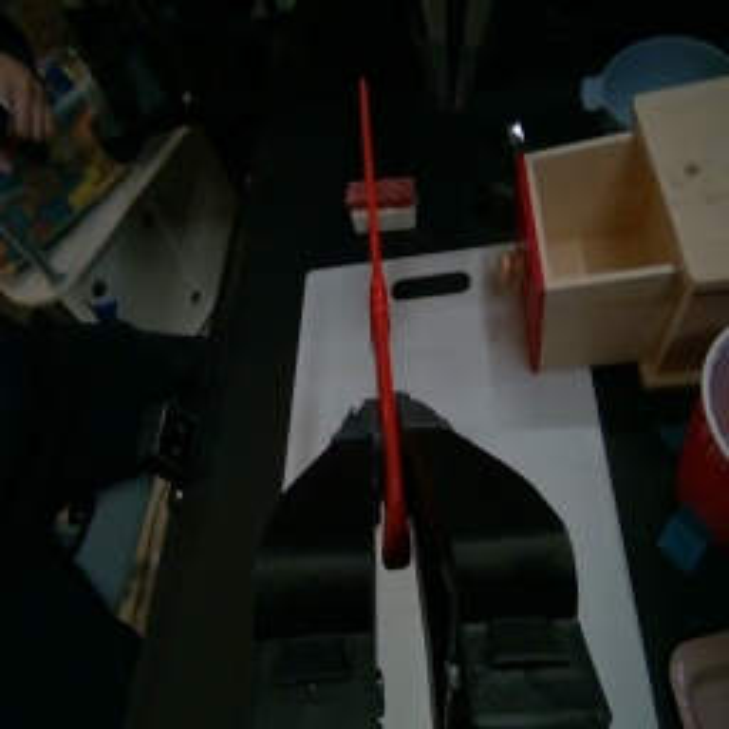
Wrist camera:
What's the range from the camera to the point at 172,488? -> 41.9 centimeters
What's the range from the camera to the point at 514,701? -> 6.5 centimeters
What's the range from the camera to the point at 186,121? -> 64.9 centimeters
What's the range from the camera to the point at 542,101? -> 53.2 centimeters
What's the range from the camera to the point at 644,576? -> 31.3 centimeters
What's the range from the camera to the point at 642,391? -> 36.6 centimeters
